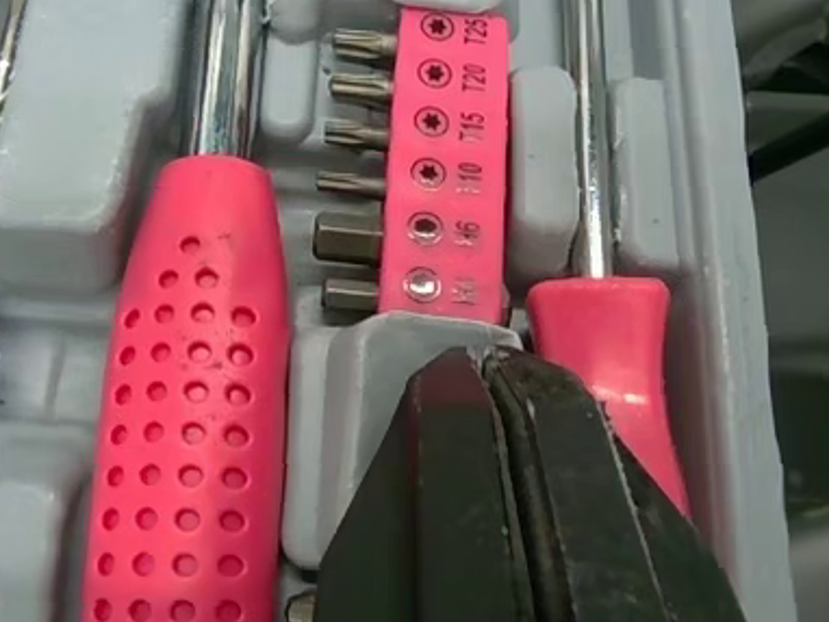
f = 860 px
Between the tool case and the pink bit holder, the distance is 1.9 inches.
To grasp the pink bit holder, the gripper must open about 0.6 inches.
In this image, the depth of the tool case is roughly 4.2 inches.
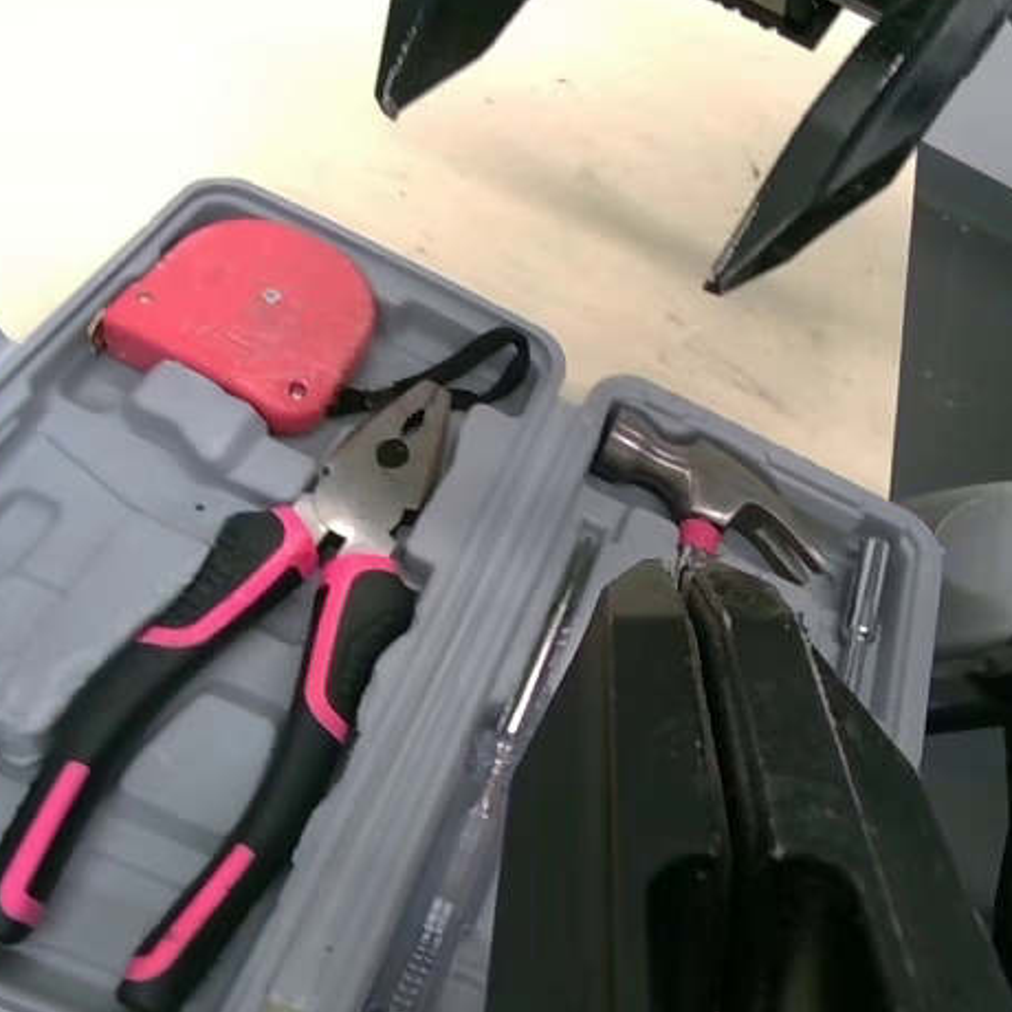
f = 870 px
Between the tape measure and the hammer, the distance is 5.1 inches.
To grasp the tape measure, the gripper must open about 2.2 inches.
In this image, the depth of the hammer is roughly 9.8 inches.
